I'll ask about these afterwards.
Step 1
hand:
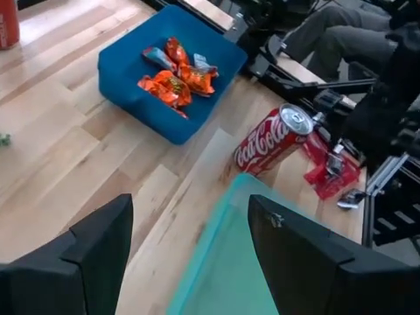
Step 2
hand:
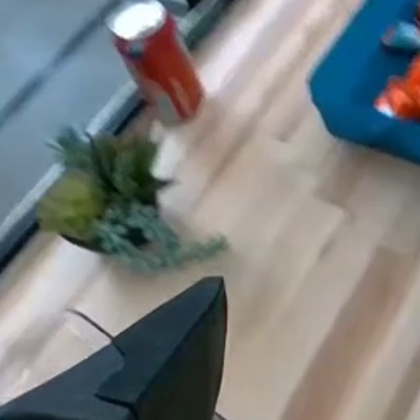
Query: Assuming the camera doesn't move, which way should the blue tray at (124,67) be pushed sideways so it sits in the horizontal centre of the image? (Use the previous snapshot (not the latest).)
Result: Right
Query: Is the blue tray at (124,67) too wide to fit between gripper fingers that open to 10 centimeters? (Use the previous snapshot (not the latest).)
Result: Yes
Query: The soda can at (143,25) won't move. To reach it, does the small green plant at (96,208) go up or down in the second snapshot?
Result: Up
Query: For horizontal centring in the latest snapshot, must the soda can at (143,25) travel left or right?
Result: Right
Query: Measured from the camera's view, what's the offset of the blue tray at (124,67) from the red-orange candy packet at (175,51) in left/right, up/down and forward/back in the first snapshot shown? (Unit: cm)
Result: 9.3 centimeters to the left, 4.6 centimeters down, 4.6 centimeters back
